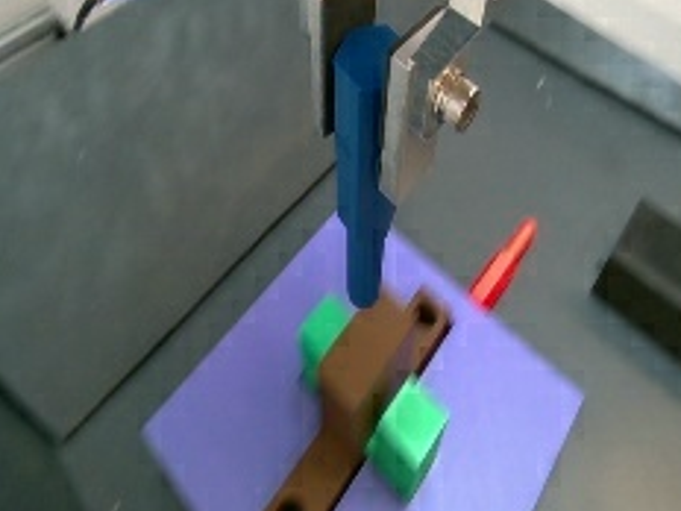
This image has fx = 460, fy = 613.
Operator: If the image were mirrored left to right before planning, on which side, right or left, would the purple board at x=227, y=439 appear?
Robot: Right.
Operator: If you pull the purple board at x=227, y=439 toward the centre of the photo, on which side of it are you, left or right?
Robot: Right.
